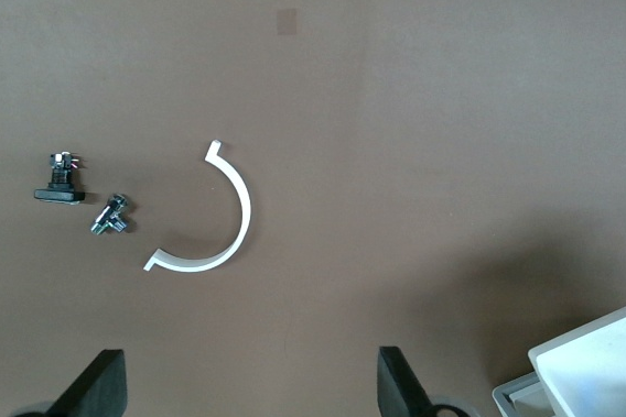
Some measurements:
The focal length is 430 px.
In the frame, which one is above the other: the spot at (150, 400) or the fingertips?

In the frame, the fingertips are above the spot at (150, 400).

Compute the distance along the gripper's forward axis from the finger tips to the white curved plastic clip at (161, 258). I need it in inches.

Still 15.8 inches.

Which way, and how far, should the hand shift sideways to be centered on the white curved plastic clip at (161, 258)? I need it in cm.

15.0 centimeters to the left or so.

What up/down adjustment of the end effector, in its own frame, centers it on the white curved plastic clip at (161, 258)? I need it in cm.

Move 5.6 centimeters down.

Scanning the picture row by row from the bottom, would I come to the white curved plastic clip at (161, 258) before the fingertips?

No.

